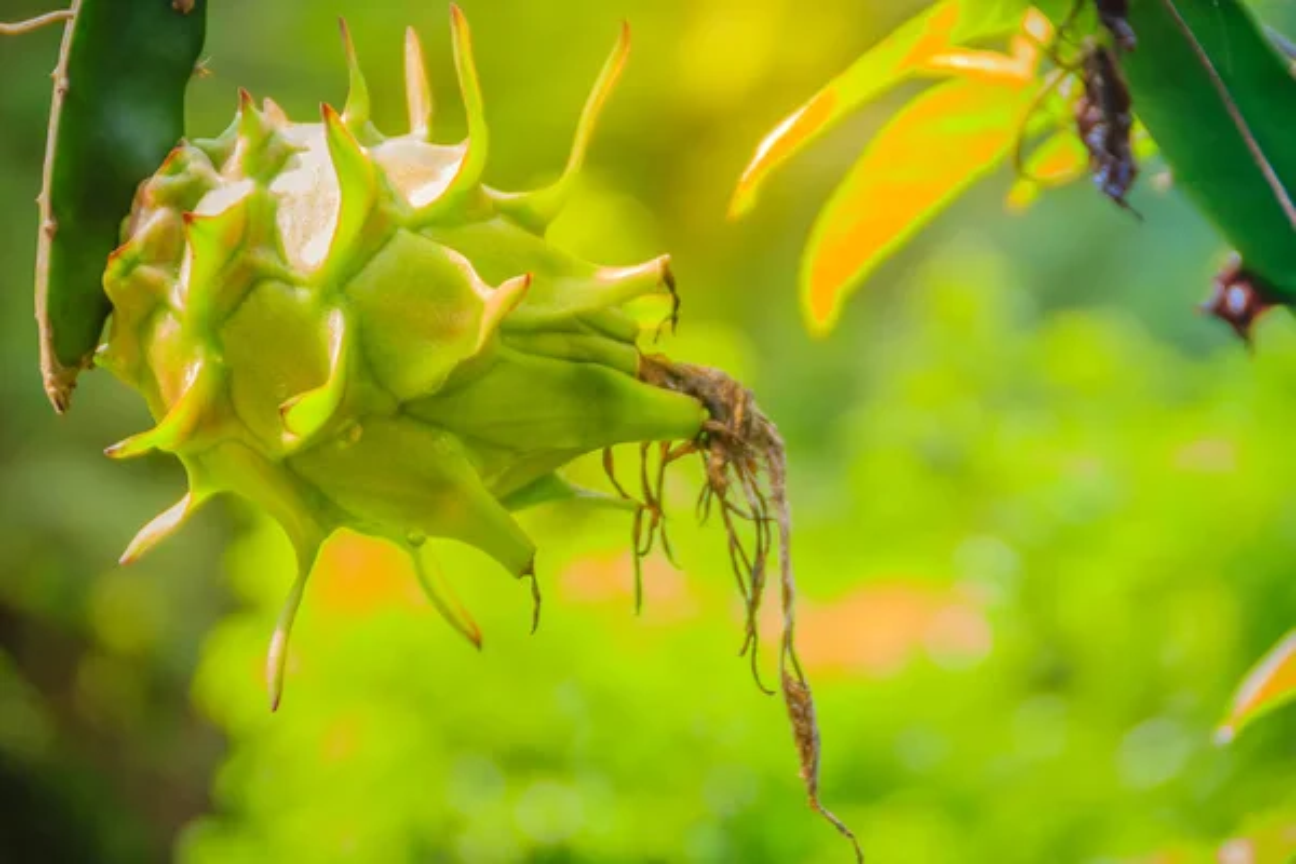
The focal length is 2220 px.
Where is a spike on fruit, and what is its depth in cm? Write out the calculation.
Position in the image: (348, 186)
Endpoints: (329, 106), (353, 253)
Size in pixels = sqrt((353 - 329)**2 + (253 - 106)**2) = 149 px
Physical size ~ 2.6 cm
Distance from the camera = focal length * physical size / size in pixels = 2220 * 2.6 / 149 = 38.7 cm
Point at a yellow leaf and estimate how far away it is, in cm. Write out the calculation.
Position in the image: (906, 184)
Endpoints: (802, 303), (1014, 83)
Size in pixels = sqrt((1014 - 802)**2 + (303 - 83)**2) = 306 px
Physical size ~ 7.0 cm
Distance from the camera = focal length * physical size / size in pixels = 2220 * 7.0 / 306 = 50.8 cm
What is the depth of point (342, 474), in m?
0.398
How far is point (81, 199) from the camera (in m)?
0.416
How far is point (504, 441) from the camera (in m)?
0.401
